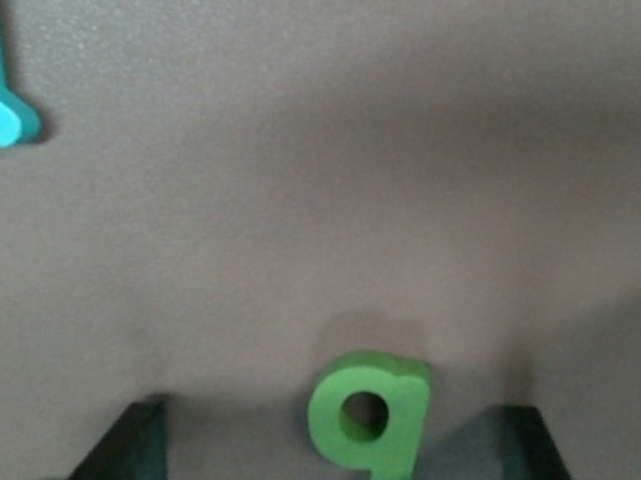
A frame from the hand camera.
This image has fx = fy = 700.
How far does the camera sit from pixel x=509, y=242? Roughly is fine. 14cm.
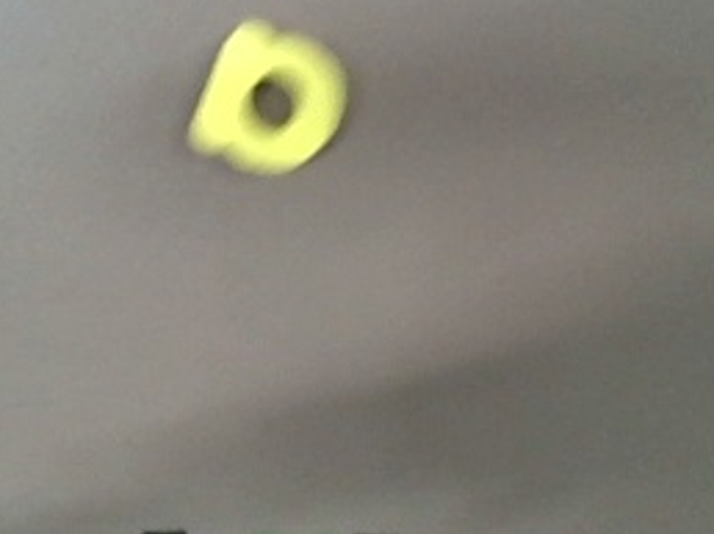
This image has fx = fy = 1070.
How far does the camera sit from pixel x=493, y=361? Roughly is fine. 23cm.
